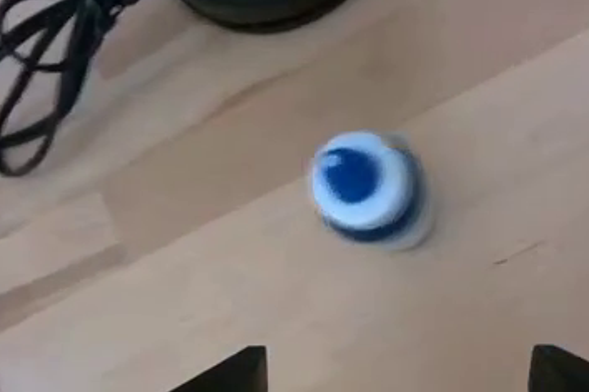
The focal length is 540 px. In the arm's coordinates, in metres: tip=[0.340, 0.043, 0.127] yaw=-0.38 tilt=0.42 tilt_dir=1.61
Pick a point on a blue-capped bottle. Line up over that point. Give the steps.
Blue-capped bottle: pixel (365, 185)
Spot straight below the gripper: (410, 329)
Error right in the picture ≈ -0.007 m
Error up in the picture ≈ 0.045 m
Picture right, in the arm's axes = (cos(yaw), sin(yaw)) = (cos(-0.38), sin(-0.38)) = (0.929, -0.371)
Picture up, in the arm's axes = (-sin(yaw), cos(yaw)) = (0.371, 0.929)
Move = error right * picture right + error up * picture up = -0.007 * (0.929, -0.371) + 0.045 * (0.371, 0.929) = (0.010, 0.044) m
Target = tip + move = (0.340, 0.043) + (0.010, 0.044) = (0.350, 0.087) m
Distance to move = sqrt(0.010^2 + 0.044^2) = 0.045 m
Lined up to begin with (within 0.02 m)? 0.045 >= 0.02, so no
